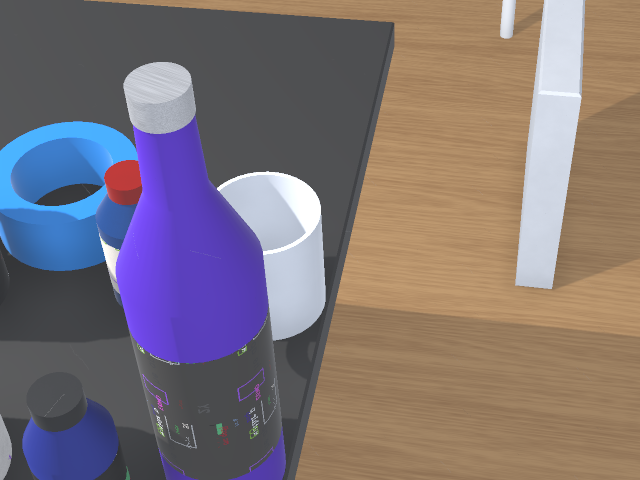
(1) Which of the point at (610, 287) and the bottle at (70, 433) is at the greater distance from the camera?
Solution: point at (610, 287)
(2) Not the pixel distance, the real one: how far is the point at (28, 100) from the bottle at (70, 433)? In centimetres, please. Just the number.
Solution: 45.4
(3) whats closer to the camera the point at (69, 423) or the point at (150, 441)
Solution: point at (69, 423)
